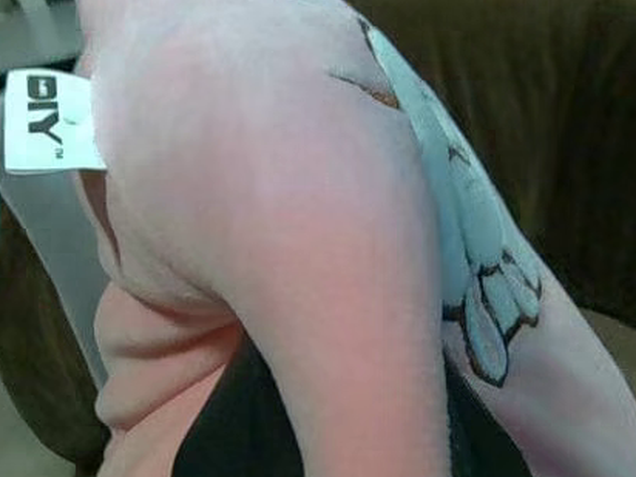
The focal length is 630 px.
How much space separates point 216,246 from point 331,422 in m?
0.026

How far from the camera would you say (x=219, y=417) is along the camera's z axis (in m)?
0.064

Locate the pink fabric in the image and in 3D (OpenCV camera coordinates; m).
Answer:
(289, 270), at (-0.003, 0.004, 0.066)

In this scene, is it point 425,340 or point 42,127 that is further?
point 42,127

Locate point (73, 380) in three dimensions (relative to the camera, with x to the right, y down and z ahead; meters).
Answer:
(-0.236, 0.139, 0.593)

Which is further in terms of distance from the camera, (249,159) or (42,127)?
(42,127)

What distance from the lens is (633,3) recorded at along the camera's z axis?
664mm

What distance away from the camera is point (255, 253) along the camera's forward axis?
0.068 m

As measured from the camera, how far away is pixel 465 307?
0.119 metres

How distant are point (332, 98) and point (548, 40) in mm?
691

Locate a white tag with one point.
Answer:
[42, 124]

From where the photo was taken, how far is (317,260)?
0.065 meters

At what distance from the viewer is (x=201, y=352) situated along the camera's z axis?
0.115 meters

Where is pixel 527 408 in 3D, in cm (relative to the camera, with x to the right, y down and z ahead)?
(3.8, 3.1, 11.7)

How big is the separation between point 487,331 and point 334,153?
0.212 ft

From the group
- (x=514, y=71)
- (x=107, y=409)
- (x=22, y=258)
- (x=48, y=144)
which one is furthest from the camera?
(x=514, y=71)

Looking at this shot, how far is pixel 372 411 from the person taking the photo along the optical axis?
0.198 ft

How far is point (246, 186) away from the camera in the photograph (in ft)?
0.238

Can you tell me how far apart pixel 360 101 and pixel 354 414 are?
0.137ft
